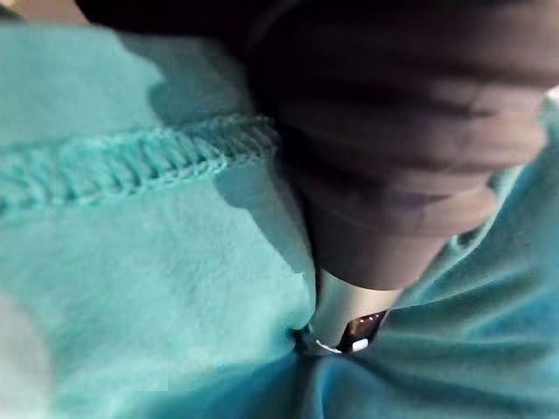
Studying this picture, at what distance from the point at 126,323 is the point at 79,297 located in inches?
0.55

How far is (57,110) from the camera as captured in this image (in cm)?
4.9

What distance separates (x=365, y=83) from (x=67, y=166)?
0.060 meters

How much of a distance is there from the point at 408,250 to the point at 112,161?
74 millimetres

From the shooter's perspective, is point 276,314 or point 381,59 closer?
point 381,59

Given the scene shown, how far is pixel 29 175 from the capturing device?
0.048 m

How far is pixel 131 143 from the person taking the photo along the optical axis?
0.181ft

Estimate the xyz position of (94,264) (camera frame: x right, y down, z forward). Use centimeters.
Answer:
(-3.7, 0.9, 5.2)

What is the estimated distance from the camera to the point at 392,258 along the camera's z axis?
7.5 cm

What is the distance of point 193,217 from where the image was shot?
62mm

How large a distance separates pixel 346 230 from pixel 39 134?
6.9cm

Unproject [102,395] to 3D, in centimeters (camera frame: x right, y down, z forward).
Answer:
(-4.4, 4.3, 6.4)

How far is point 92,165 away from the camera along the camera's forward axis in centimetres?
5.0

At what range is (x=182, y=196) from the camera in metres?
0.060

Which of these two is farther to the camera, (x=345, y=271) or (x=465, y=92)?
(x=345, y=271)

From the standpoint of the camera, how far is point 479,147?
0.057 m

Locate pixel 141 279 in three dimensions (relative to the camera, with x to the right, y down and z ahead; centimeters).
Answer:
(-3.3, 1.4, 6.1)

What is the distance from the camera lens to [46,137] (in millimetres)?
49

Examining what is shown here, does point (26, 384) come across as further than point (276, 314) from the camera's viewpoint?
No

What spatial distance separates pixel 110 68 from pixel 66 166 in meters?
0.021
